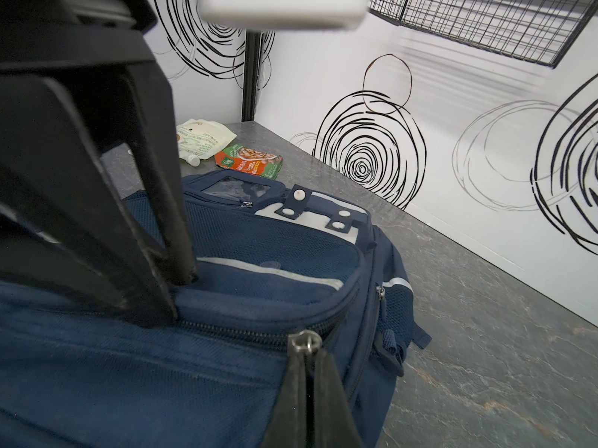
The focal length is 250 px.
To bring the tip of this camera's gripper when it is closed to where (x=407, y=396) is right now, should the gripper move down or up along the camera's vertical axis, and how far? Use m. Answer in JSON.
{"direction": "down", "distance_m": 0.129}

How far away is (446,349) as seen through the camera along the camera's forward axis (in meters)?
0.33

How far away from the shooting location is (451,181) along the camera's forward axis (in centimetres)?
53.8

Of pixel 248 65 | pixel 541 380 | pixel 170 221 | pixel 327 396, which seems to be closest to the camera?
pixel 327 396

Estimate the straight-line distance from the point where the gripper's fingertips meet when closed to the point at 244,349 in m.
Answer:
0.02

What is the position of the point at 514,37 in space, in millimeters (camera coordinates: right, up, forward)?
(354, 286, 394)

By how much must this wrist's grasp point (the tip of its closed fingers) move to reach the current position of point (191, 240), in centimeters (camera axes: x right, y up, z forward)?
(-4.7, 4.3, 1.1)

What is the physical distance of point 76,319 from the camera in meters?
0.10

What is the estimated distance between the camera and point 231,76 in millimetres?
751

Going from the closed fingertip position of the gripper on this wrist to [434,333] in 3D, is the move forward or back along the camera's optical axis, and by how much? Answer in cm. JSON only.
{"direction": "forward", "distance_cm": 24.6}

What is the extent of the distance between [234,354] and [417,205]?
1.968 feet

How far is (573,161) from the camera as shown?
40.6cm

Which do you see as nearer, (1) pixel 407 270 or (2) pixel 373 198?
(1) pixel 407 270

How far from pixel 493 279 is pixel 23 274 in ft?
1.95

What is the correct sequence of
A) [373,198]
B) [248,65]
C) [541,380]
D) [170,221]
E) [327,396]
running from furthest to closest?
[248,65] > [373,198] > [541,380] > [170,221] > [327,396]

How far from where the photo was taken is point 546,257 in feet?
1.53

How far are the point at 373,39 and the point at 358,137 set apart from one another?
203 millimetres

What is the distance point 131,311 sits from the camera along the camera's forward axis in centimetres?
9.2

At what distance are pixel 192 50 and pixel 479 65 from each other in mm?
650

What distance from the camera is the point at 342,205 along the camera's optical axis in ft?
1.01

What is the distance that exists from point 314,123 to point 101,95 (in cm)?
69.6

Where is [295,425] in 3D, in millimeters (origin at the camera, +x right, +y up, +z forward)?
(-1, -45, 60)

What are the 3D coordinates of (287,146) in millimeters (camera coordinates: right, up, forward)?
(-31, 208, 715)

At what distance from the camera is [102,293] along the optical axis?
0.290 feet

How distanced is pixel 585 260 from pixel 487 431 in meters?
0.39

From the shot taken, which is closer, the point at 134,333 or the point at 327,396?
the point at 327,396

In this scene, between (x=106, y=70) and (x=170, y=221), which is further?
(x=170, y=221)
